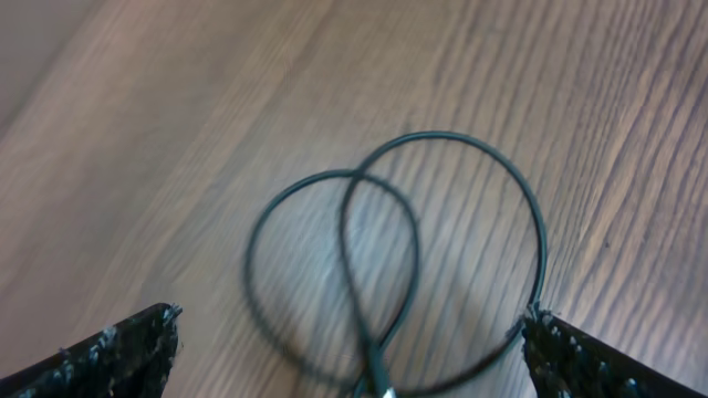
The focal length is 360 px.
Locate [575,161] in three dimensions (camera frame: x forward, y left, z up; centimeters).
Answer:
(21.2, -13.1, 2.2)

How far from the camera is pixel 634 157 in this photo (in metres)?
0.209

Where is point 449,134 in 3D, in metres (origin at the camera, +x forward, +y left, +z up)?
(0.221, -0.058, 0.040)

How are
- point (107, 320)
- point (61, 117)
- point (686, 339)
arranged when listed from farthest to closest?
point (61, 117) > point (107, 320) > point (686, 339)

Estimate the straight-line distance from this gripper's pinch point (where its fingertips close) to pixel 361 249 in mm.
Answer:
115

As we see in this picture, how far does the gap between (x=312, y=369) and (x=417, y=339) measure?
0.196ft

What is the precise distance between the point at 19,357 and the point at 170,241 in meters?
0.110

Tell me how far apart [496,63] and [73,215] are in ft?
0.958

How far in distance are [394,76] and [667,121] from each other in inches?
6.55

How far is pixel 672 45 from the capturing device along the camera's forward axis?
0.224 m

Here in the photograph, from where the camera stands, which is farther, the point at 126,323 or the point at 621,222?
the point at 621,222

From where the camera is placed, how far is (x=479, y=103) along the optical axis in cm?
22.6

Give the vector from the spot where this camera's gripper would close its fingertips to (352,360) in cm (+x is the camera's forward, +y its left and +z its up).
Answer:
(10.1, 0.1, -5.4)

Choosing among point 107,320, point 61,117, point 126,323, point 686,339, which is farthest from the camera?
point 61,117

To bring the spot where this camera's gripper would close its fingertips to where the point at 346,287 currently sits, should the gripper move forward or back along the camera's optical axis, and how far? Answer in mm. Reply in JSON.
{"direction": "forward", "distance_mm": 110}

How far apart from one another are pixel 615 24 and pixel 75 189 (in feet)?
1.217

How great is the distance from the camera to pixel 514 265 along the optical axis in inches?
7.90

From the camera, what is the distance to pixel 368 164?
0.730ft

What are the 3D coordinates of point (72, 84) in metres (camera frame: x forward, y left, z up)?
(0.257, 0.205, 0.083)

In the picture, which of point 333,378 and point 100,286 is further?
point 100,286

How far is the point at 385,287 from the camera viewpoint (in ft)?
0.669

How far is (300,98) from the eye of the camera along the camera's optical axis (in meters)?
0.238

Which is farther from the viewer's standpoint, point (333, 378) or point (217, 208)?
point (217, 208)

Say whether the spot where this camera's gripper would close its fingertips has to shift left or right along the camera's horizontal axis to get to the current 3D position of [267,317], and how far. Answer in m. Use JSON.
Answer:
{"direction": "left", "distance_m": 0.049}

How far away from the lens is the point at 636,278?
193 mm

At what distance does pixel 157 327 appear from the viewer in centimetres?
8.7

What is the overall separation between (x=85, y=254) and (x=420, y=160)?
0.218 metres
